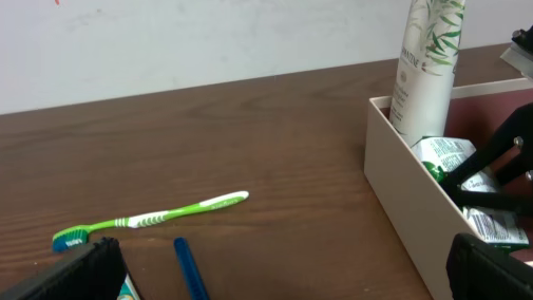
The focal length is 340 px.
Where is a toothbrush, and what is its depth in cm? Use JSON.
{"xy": [71, 237], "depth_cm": 31.4}
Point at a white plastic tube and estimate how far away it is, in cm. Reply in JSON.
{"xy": [425, 73], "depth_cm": 25.3}
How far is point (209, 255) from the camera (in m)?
0.299
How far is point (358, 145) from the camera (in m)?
0.423
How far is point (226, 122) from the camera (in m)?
0.494
